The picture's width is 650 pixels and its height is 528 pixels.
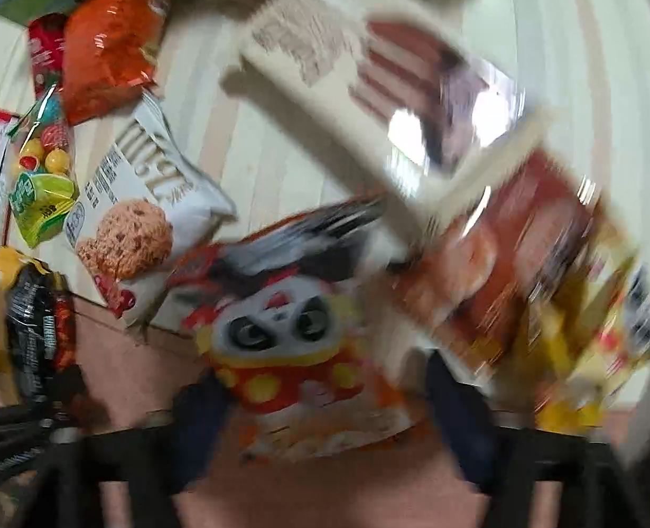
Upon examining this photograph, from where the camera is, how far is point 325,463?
0.410 ft

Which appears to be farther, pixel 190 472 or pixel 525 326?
pixel 525 326

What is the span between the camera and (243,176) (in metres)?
0.118

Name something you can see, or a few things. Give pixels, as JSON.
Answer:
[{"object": "panda snack bag", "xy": [290, 349]}]

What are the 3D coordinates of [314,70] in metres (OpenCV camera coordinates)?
(-0.004, -0.074, 0.109)

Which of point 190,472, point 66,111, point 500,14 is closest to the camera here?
point 190,472

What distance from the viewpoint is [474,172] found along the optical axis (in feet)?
0.332

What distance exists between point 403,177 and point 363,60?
0.049 meters

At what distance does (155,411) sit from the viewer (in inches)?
5.25

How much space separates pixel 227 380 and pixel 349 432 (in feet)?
0.160

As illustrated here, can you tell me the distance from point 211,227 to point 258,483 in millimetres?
123

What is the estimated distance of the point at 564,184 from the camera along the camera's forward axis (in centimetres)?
10.0

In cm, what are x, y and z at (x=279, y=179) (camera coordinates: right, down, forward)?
(-1.7, -3.1, 11.6)

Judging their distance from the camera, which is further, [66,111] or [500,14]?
[66,111]

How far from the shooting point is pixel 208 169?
0.119 m

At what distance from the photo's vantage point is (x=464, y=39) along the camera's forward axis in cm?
9.6

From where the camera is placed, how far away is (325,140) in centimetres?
11.4

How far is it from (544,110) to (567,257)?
5.8cm
